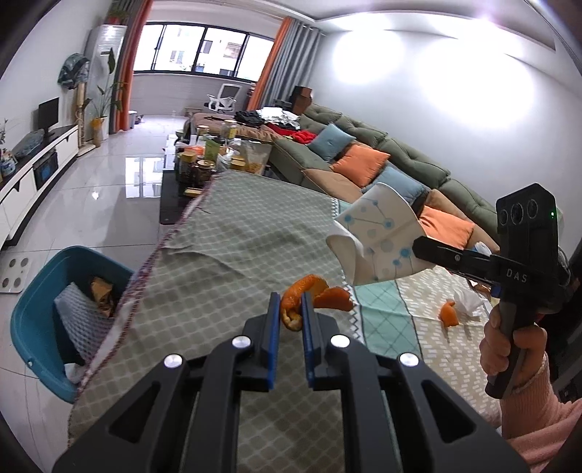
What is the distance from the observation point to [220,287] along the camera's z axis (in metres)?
0.198

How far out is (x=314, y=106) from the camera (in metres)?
2.639

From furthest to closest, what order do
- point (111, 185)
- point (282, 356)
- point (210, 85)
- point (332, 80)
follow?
point (210, 85) > point (332, 80) > point (111, 185) > point (282, 356)

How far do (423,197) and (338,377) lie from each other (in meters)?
1.717

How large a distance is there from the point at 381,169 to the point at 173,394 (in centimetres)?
195.0

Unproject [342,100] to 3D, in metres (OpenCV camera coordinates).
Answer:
(0.678, -1.913, 2.528)

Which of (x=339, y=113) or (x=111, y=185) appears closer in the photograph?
(x=111, y=185)

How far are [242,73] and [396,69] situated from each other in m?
3.188

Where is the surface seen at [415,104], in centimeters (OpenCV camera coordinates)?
(124.5, -138.1, 168.5)

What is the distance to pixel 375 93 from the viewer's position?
2.076 meters

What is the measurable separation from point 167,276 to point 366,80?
118.99 inches

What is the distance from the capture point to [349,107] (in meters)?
2.455

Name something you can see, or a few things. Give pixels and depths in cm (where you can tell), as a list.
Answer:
- pink sleeve [523,396]
- curled orange peel [315,294]
- sofa [413,161]: 155.7 cm
- smaller orange peel [449,314]: 25.6 cm
- crumpled white tissue [471,301]: 28.8 cm
- blue bin [32,309]

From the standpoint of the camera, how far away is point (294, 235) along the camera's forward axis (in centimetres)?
29.7

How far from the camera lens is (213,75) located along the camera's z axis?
329.4 cm

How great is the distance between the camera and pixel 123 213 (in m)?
1.204

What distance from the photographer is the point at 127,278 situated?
24.0cm

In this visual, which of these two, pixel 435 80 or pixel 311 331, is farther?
pixel 435 80
